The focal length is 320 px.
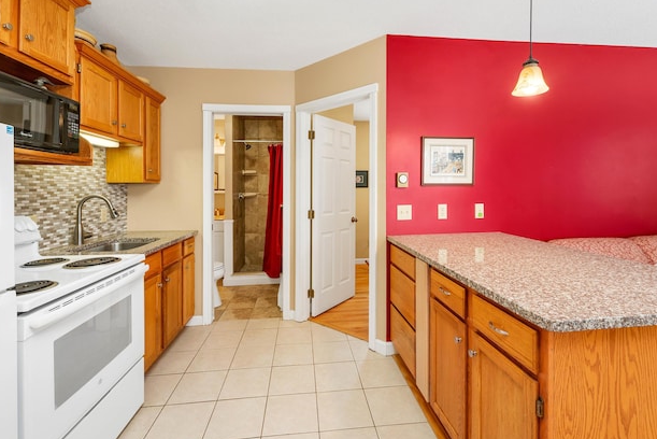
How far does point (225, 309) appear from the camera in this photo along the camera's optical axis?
3388 mm

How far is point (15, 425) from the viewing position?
41.5 inches

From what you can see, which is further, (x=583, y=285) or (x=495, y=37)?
(x=495, y=37)

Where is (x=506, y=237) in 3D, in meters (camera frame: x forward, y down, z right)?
(2.24, 0.13, 1.28)

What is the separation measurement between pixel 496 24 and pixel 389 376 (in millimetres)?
2576

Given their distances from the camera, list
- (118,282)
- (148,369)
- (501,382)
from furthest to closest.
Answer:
(148,369), (118,282), (501,382)

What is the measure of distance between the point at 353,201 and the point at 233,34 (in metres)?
1.97

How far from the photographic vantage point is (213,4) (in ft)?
6.62

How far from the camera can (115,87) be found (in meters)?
2.25

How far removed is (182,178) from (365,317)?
223 cm

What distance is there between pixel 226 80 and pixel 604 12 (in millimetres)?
2960

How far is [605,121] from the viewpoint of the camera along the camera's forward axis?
101 inches

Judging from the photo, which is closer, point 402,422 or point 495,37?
point 402,422

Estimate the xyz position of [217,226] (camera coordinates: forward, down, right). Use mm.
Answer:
(4313, 94, -1504)

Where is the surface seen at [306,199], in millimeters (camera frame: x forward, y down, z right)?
(2993, -189, -202)

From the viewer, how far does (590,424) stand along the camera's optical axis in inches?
34.1

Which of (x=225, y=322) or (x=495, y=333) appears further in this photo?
(x=225, y=322)

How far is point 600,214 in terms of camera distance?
2.59 m

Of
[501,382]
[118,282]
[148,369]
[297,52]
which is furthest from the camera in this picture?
[297,52]

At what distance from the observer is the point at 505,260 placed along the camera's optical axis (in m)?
1.50

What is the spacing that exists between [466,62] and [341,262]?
2.19 metres

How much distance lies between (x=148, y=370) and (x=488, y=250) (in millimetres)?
2387

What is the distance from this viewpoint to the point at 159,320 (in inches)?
89.7
